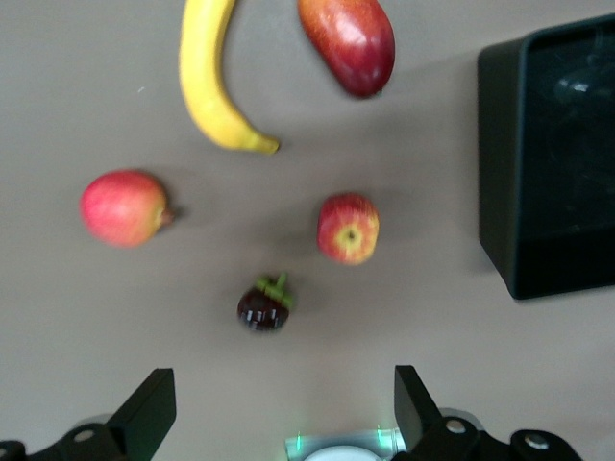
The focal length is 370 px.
Give the position of the apple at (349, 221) in the camera frame (x forward, y right, z up), in mm. (368, 38, 13)
From the gripper camera's point of view, where exactly is the banana? Please answer with x, y, z in mm using the axes x forward, y right, z up. (344, -90, 115)
